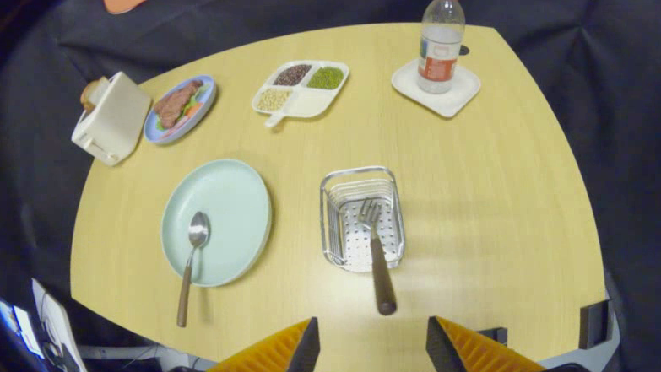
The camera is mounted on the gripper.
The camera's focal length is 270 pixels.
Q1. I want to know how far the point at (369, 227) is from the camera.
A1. around 310mm

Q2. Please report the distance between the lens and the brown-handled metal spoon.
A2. around 334mm

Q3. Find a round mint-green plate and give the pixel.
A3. (228, 210)

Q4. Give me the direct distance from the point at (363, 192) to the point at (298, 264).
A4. around 130mm

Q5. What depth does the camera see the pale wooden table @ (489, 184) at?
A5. around 317mm

